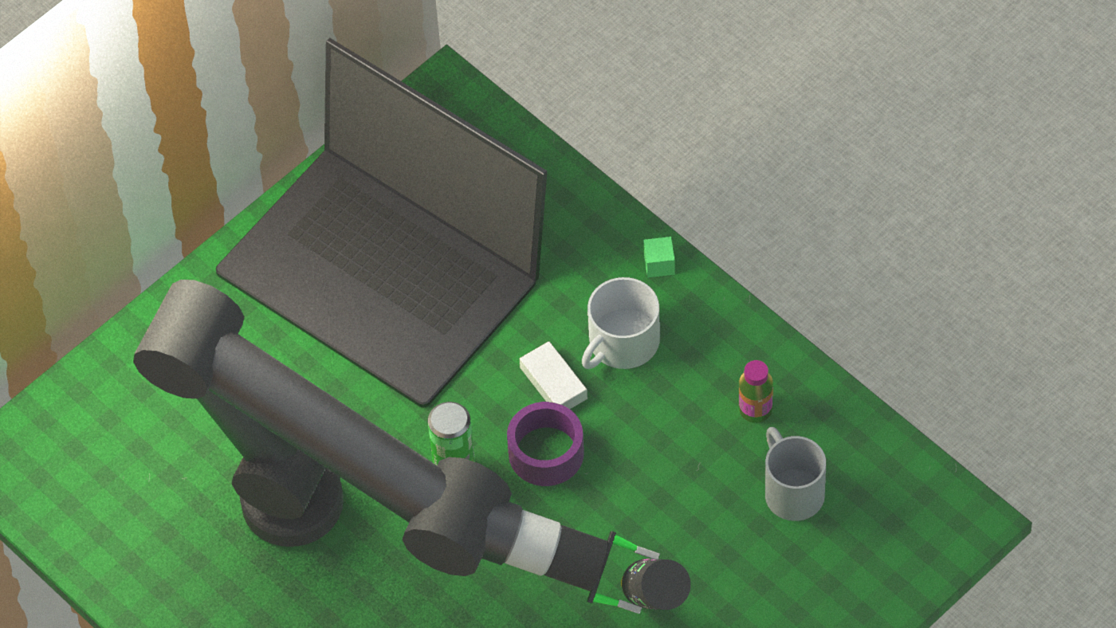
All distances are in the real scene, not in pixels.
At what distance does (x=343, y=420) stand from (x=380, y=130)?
0.570m

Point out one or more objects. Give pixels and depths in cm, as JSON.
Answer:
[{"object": "mug", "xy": [794, 476], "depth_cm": 530.9}, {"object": "box", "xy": [552, 376], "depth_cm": 537.4}]

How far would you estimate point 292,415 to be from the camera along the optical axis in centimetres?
502.5

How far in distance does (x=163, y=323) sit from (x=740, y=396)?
77.4cm

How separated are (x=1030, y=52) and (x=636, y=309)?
1.430 meters

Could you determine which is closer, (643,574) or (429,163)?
(643,574)

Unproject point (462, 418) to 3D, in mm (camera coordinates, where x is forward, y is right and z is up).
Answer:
(5219, -118, -130)

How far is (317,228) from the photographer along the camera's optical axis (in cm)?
552.1

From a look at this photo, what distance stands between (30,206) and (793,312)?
1.580 metres

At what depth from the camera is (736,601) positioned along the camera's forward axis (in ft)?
17.133

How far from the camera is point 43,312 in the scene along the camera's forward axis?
17.692 ft

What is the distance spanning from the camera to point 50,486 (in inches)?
210.36

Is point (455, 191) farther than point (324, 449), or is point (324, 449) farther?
point (455, 191)

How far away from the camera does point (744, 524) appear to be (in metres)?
5.279

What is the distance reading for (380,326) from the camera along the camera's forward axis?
17.843ft

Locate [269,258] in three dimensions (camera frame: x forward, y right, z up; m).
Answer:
(5.499, -0.379, 0.073)

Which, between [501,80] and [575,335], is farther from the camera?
[501,80]

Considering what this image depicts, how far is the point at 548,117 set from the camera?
6617mm
